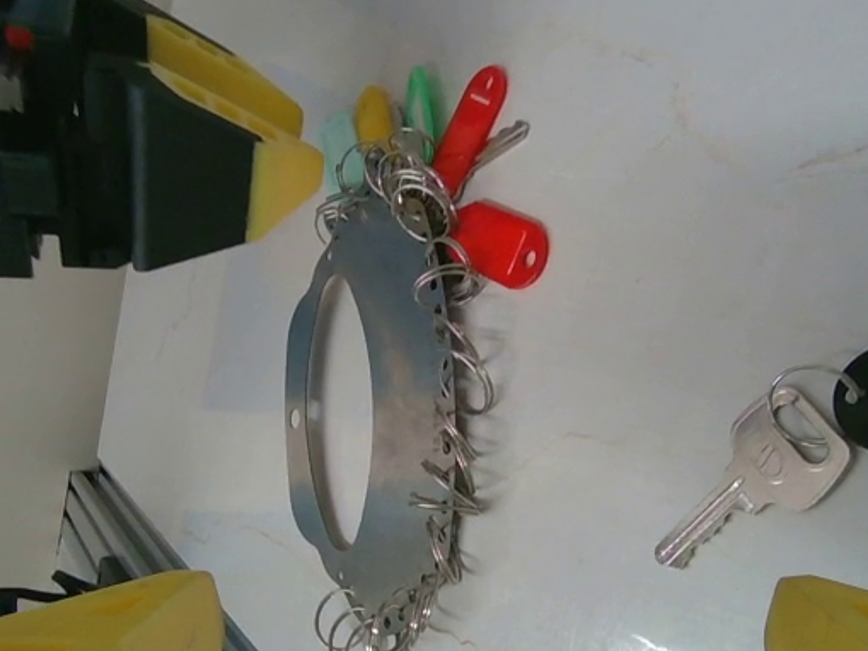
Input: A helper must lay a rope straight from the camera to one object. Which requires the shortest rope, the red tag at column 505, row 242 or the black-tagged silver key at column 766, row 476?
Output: The black-tagged silver key
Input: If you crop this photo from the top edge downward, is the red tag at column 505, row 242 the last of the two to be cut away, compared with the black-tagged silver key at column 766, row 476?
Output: No
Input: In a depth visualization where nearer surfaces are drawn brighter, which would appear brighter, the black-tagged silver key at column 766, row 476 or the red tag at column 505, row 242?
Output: The black-tagged silver key
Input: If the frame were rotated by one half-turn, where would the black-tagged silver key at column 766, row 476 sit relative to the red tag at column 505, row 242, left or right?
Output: Left
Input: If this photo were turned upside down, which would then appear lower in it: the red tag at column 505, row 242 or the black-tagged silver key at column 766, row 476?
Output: The red tag
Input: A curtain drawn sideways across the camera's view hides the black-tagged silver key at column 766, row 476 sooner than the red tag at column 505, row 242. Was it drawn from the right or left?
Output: Right
